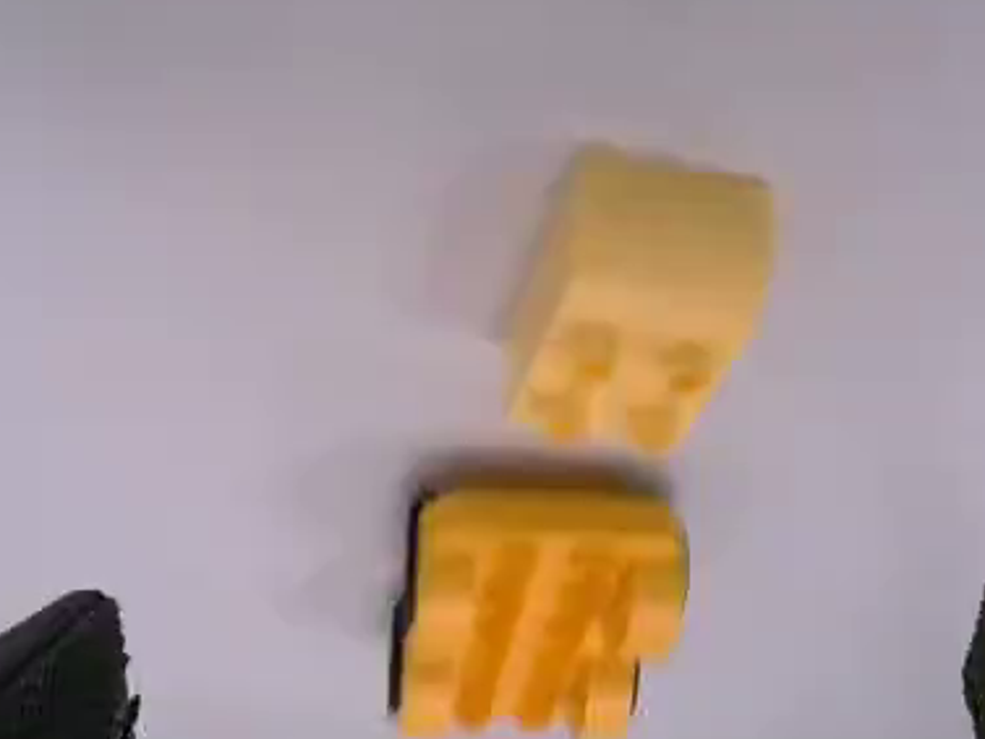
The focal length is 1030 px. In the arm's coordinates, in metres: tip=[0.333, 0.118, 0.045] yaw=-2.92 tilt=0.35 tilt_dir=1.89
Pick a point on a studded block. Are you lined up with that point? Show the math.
Studded block: at (659, 257)
Going straight down, the gripper lands at: (532, 113)
Offset right in the picture ≈ 0.019 m
Offset up in the picture ≈ -0.018 m
Picture right, in the arm's axes = (cos(yaw), sin(yaw)) = (cos(-2.92), sin(-2.92)) = (-0.976, -0.220)
Picture up, in the arm's axes = (-sin(yaw), cos(yaw)) = (0.220, -0.976)
Move = offset right * picture right + offset up * picture up = 0.019 * (-0.976, -0.220) + (-0.018) * (0.220, -0.976) = (-0.023, 0.013) m
Target = tip + move = (0.333, 0.118) + (-0.023, 0.013) = (0.310, 0.131) m
Length of the move = sqrt((-0.023)^2 + 0.013^2) = 0.026 m
Lined up (within 0.02 m)? 0.026 >= 0.02, so no
